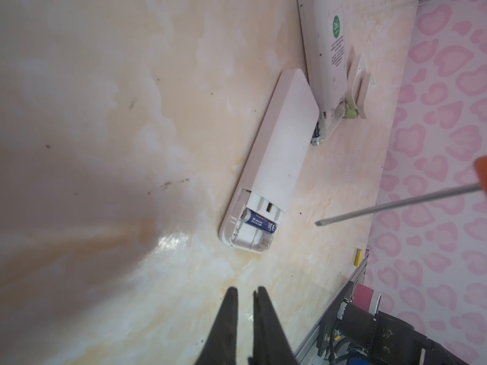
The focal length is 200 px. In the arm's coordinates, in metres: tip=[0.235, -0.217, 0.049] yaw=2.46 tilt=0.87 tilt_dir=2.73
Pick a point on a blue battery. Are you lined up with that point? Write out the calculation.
Blue battery: at (252, 218)
Going straight down, the gripper lands at: (188, 261)
Offset right in the image ≈ 0.041 m
Offset up in the image ≈ 0.016 m
Image right, in the arm's axes = (cos(yaw), sin(yaw)) = (cos(2.46), sin(2.46)) = (-0.777, 0.630)
Image up, in the arm's axes = (-sin(yaw), cos(yaw)) = (-0.630, -0.777)
Move = offset right × image right + offset up × image up = 0.041 × (-0.777, 0.630) + 0.016 × (-0.630, -0.777) = (-0.042, 0.013) m
Target = tip + move = (0.235, -0.217) + (-0.042, 0.013) = (0.193, -0.204) m
Distance to move = √((-0.042)² + 0.013²) = 0.044 m
Lined up (within 0.02 m)? 0.044 ≥ 0.02, so no
